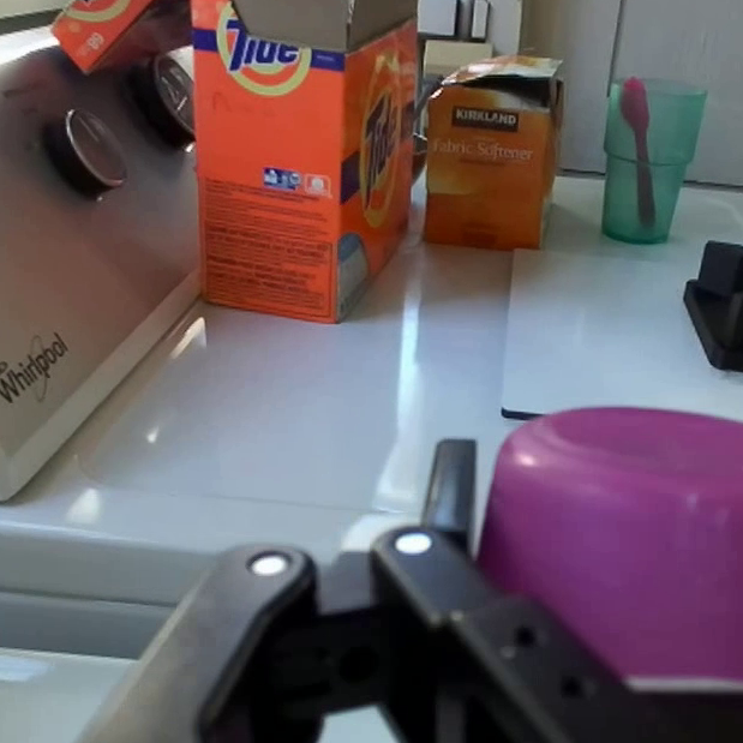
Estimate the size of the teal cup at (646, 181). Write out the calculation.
True size ~ 14.7 cm
Endpoints: (638, 243), (660, 79)
Apparent size = sqrt((660 - 638)**2 + (243 - 79)**2) = 165 px
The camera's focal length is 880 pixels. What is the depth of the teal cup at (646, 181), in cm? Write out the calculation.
Distance from the camera = focal length * true size / apparent size = 880 * 14.7 / 165 = 78.4 cm
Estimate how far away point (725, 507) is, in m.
0.122
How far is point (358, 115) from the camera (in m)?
0.581
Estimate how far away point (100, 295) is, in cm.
50.6
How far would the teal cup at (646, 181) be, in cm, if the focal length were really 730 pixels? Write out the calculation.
Distance from the camera = focal length * true size / apparent size = 730 * 14.7 / 165 = 65.0 cm
